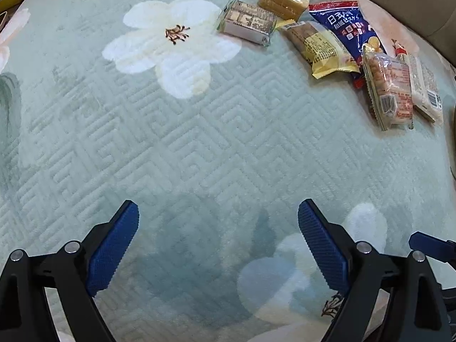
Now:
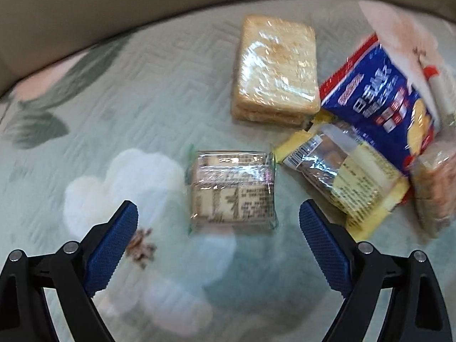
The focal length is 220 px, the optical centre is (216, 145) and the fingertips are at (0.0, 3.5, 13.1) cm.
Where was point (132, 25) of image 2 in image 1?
out of view
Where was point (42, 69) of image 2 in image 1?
out of view
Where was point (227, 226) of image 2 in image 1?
[238, 39]
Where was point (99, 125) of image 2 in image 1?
out of view
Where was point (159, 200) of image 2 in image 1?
[202, 18]
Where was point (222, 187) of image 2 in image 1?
[245, 14]
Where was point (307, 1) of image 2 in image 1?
out of view
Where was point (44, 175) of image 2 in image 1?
out of view
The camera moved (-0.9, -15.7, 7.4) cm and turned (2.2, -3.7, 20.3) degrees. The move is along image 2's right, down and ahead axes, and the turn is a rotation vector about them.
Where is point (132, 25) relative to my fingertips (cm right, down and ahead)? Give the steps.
Same point in image 1: out of view, so can't triangulate
Depth ≈ 18.5 cm
Right of the camera ≈ -8.4 cm
Down from the camera ≈ -12.1 cm
From the fingertips = (right, down, depth) - fingertips = (-8.4, -12.1, 18.5) - (0.0, 3.5, 13.1) = (-8.4, -15.6, 5.4) cm
Is that point where the fingertips would close? no
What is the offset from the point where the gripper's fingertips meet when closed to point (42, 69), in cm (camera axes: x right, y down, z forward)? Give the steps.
Same point in image 1: out of view, so can't triangulate
Depth ≈ 19.1 cm
Right of the camera ≈ -21.0 cm
Down from the camera ≈ -9.2 cm
From the fingertips = (right, down, depth) - fingertips = (-21.0, -9.2, 19.1) - (0.0, 3.5, 13.1) = (-21.0, -12.7, 6.0) cm
Is that point where the fingertips would close? no
